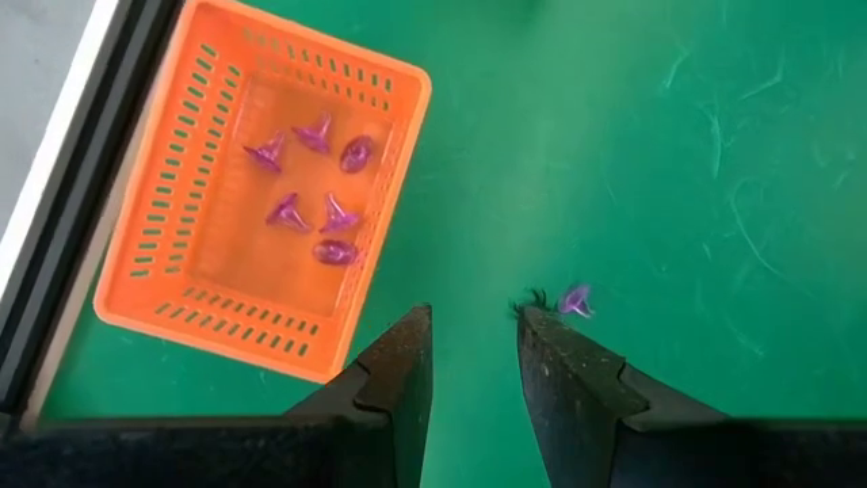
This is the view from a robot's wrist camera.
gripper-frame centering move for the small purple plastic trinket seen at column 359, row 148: Left 5.4 cm; up 2.4 cm
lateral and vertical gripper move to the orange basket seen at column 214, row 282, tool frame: Left 13.6 cm; down 4.7 cm
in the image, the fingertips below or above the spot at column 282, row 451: Above
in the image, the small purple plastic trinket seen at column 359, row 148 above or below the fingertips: Above
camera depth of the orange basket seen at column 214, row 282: 24.7 cm
